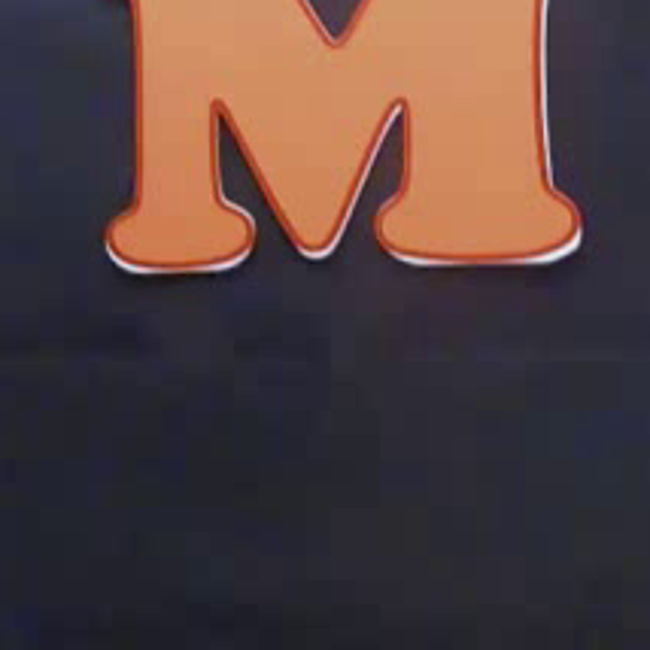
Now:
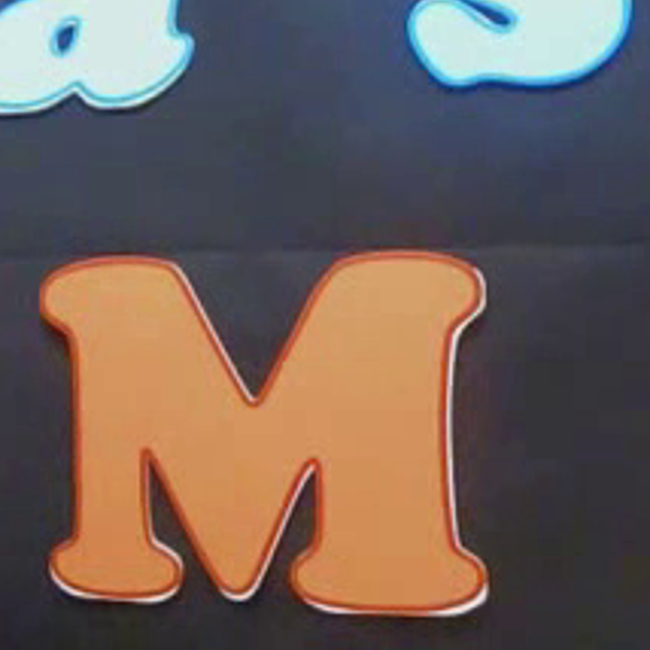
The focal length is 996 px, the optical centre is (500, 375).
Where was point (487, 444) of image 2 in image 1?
[580, 83]
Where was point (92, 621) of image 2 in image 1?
[150, 302]
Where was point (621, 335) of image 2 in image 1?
out of view
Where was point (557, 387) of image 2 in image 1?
out of view
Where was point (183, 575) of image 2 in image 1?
[256, 235]
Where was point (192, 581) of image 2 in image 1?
[266, 241]
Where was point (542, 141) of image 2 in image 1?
out of view
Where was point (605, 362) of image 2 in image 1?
out of view
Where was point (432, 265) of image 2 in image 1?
out of view
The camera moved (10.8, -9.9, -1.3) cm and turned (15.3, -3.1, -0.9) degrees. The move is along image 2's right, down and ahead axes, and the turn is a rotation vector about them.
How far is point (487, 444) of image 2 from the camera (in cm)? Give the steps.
Match in image 1: (580, 83)
Lens distortion: too large to triangulate
Depth ≈ 73.9 cm
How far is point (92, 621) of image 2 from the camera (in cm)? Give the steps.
Match in image 1: (150, 302)
Lens distortion: too large to triangulate
Depth ≈ 75.2 cm
